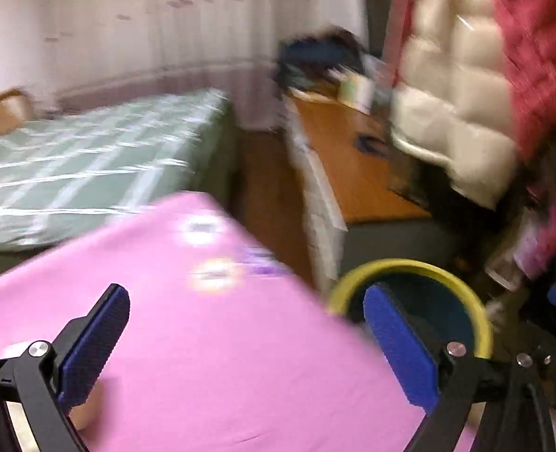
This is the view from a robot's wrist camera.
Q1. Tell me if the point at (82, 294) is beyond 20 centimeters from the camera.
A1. yes

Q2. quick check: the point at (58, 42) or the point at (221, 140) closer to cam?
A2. the point at (221, 140)

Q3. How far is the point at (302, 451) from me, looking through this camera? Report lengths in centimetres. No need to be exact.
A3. around 18 centimeters

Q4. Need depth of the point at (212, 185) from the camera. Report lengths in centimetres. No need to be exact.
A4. around 124 centimeters

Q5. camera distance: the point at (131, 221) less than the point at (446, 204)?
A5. yes

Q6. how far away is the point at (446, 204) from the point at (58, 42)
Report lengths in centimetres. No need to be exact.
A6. around 382 centimeters

